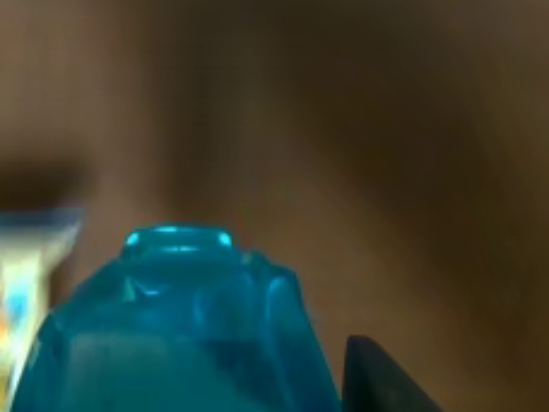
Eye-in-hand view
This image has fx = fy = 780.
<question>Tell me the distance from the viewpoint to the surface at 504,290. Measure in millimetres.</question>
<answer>342</answer>
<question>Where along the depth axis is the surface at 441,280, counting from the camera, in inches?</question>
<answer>13.1</answer>
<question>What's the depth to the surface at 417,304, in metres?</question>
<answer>0.330</answer>
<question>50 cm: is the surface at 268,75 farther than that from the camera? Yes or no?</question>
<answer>no</answer>
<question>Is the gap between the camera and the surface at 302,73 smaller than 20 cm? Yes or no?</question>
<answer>no</answer>
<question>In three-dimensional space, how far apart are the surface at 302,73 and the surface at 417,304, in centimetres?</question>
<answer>10.3</answer>
